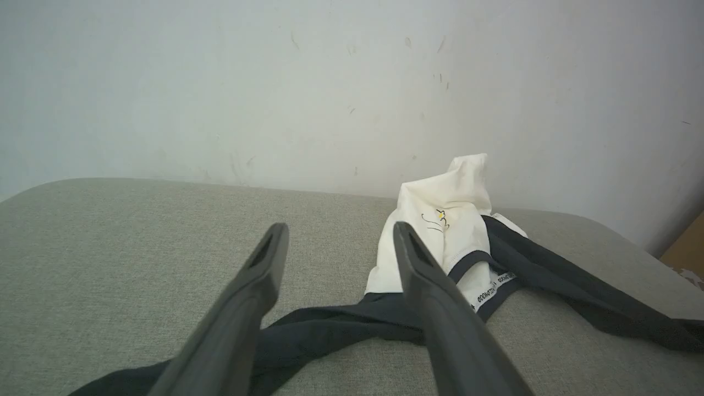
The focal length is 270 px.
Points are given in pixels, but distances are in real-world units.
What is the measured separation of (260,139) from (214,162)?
4.37 inches

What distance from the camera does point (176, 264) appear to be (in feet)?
0.89

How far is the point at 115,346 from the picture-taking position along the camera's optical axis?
0.20 metres

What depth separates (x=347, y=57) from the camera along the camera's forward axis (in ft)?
1.62

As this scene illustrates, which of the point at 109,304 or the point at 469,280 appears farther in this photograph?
the point at 469,280

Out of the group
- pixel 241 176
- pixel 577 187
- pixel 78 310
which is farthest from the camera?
pixel 577 187

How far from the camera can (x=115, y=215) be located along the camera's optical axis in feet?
1.10

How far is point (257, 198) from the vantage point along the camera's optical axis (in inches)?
16.60

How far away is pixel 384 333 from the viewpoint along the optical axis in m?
0.21

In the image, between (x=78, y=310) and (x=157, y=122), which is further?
(x=157, y=122)

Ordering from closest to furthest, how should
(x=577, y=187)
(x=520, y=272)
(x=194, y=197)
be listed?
(x=520, y=272) < (x=194, y=197) < (x=577, y=187)

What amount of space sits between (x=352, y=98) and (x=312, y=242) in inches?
12.55

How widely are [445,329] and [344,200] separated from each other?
1.279ft

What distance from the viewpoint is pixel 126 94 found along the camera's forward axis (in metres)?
0.48

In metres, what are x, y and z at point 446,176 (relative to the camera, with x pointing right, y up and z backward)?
(0.141, 0.022, -0.399)

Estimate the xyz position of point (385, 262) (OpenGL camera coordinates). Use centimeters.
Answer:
(3.7, -7.3, -28.5)

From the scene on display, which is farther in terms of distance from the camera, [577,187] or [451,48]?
[577,187]

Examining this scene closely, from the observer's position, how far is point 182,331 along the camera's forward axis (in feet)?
0.69

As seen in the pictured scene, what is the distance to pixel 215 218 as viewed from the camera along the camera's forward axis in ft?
1.15

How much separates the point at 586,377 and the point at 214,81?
0.64 metres

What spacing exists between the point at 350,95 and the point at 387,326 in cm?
43.1

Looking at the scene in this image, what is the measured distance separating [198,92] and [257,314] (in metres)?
0.54

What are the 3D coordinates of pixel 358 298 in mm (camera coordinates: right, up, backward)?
(8, -103, -263)
